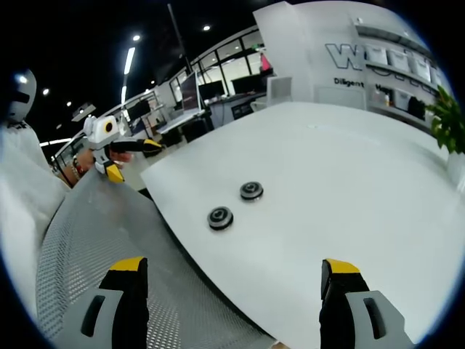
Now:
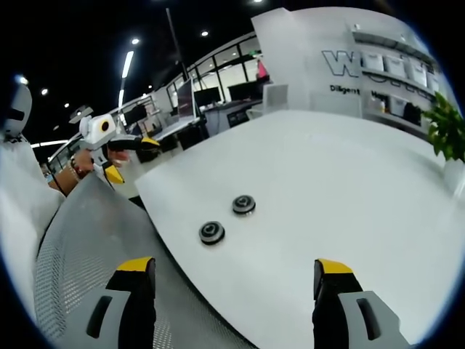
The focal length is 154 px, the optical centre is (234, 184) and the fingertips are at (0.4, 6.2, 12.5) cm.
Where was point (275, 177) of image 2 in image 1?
[281, 164]
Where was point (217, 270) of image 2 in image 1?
[226, 255]
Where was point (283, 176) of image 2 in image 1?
[290, 164]
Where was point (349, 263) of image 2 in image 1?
[355, 262]
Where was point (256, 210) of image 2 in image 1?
[263, 196]
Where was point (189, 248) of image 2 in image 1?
[198, 233]
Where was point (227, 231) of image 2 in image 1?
[235, 217]
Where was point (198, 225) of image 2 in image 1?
[207, 210]
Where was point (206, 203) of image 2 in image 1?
[213, 193]
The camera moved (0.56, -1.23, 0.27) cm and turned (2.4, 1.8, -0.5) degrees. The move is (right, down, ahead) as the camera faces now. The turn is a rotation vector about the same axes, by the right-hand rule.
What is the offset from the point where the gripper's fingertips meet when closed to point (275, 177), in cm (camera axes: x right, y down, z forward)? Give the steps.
Same point in image 1: (281, 164)
Lens distortion: small
Without the rotation = (281, 164) rotated by (-2.4, -1.8, 0.5) degrees = (276, 171)
Disparity in y = 171 − 177 = -6 px, too small to triangulate
Depth ≈ 36.1 cm
Right of the camera ≈ 9.7 cm
Down from the camera ≈ -1.9 cm
Offset = (right, down, depth) − fingertips = (9.7, -1.9, 36.1) − (0.4, 6.2, 12.5) = (9.3, -8.1, 23.6) cm
Would the fingertips close on that exact spot? no
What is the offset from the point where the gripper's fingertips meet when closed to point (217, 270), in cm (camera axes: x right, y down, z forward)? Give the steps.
Same point in image 1: (226, 255)
Lens distortion: too large to triangulate
Depth ≈ 20.0 cm
Right of the camera ≈ -2.5 cm
Down from the camera ≈ 12.5 cm
Offset = (right, down, depth) − fingertips = (-2.5, 12.5, 20.0) − (0.4, 6.2, 12.5) = (-2.9, 6.3, 7.5) cm
Would the fingertips close on that exact spot? no
